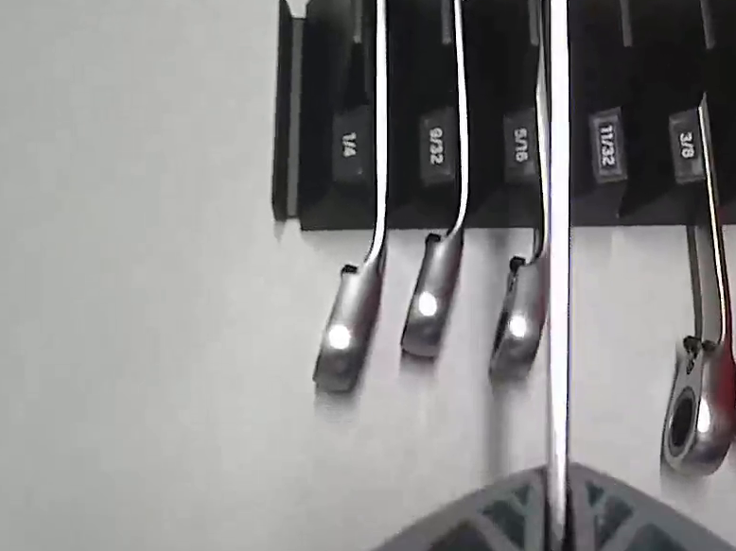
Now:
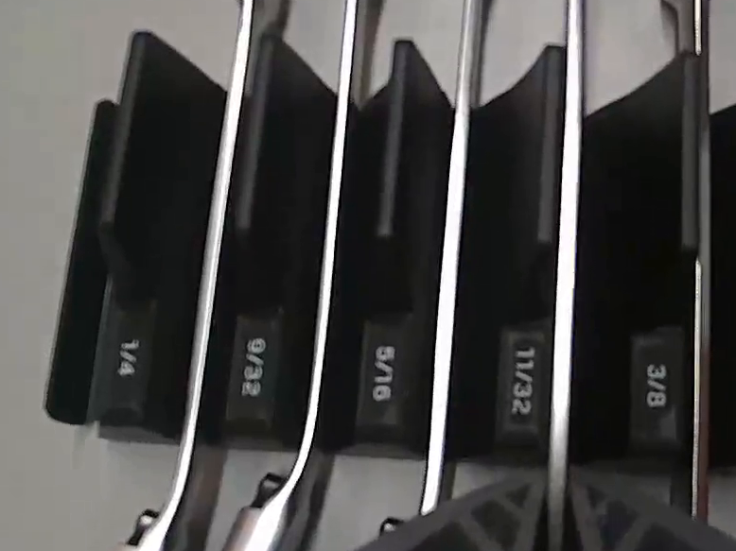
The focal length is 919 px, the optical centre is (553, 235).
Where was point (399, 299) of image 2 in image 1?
[524, 99]
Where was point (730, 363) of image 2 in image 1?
[727, 132]
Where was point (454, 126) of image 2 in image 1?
[536, 2]
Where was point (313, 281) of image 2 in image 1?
[462, 95]
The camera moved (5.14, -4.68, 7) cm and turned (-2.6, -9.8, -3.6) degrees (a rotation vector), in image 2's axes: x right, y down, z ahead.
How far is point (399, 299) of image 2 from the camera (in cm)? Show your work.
Match in image 1: (524, 99)
Lens distortion: small
Corrected for the turn = (524, 99) rotated by (2.6, 9.8, 3.6) degrees = (692, 58)
Parallax in x = 692 - 399 = 293 px
Pixels from centre = 692 - 553 = 139 px
Depth = (focal length × move right - pixels from centre × move ahead) / parallax = (919 × 5.14 - 139 × 7) / 293 = (4723.66 - 973) / 293 = 3750.66 / 293 = 12.8 cm
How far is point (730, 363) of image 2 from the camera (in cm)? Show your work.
Match in image 1: (727, 132)
Lens distortion: small
Corrected for the turn = (727, 132) rotated by (2.6, 9.8, 3.6) degrees = (907, 100)
Parallax in y = 100 - 363 = -263 px
Pixels from centre = 100 - 235 = -135 px
Depth = (focal length × move down - pixels from centre × move ahead) / parallax = (919 × (-4.68) - (-135) × 7) / (-263) = (-4300.92 - (-945)) / (-263) = -3355.92 / (-263) = 12.8 cm
